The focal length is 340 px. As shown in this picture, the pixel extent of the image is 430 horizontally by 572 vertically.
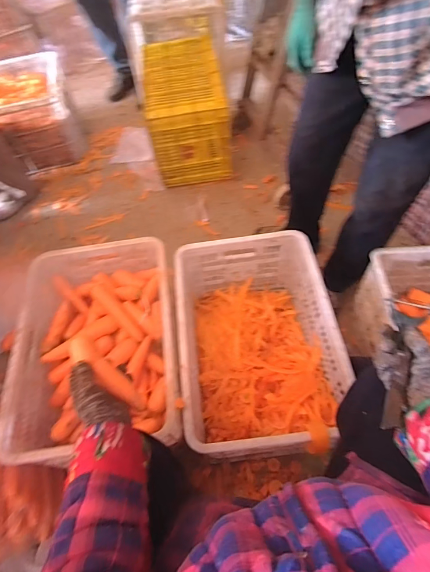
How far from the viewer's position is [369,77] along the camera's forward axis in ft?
1.757

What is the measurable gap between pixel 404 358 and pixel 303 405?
333 mm

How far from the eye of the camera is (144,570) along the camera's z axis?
36.2 cm

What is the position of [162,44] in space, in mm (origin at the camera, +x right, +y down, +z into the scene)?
(-217, -999, 1398)

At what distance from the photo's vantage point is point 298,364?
2.860 ft

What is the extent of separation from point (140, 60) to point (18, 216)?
32.22 inches

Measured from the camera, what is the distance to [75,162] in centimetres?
162.0

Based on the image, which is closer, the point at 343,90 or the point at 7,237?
the point at 343,90

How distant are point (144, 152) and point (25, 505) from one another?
1421 millimetres

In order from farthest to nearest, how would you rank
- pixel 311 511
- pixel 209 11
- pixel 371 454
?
1. pixel 209 11
2. pixel 371 454
3. pixel 311 511

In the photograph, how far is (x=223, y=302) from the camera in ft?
3.364

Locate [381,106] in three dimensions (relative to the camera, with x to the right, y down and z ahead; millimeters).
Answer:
(281, -304, 572)

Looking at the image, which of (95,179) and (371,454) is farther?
(95,179)

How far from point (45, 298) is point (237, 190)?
34.27 inches

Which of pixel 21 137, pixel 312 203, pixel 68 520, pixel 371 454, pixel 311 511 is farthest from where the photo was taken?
pixel 21 137

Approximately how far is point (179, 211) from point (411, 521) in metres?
1.247

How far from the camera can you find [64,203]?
1.480 metres

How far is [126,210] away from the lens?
1.409 meters

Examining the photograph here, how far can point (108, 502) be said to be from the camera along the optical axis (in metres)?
0.383

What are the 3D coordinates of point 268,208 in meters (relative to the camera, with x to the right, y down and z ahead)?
(0.219, -0.316, 1.382)

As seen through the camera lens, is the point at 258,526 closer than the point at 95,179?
Yes

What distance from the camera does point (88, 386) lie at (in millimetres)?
490

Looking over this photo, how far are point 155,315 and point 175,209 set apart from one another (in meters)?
0.617
